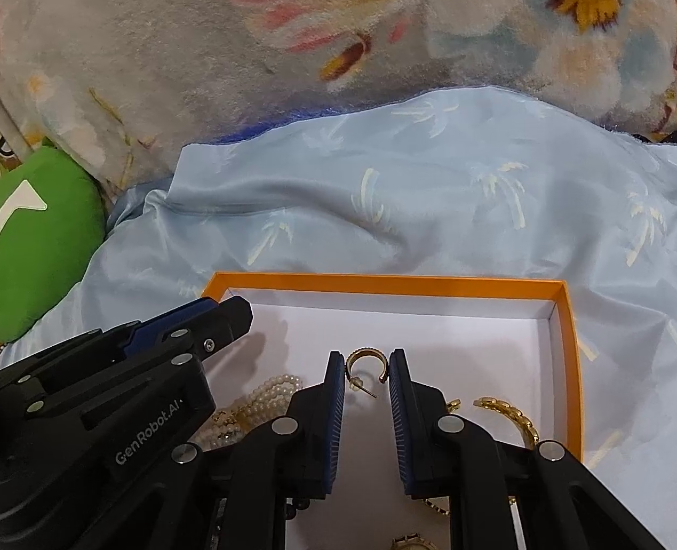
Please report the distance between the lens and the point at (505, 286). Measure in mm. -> 144
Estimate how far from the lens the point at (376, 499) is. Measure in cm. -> 12
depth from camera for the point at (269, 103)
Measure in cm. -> 28
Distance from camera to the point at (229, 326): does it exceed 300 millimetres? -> nope
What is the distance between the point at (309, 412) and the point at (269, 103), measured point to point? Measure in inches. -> 11
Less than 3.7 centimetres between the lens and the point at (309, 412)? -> nope
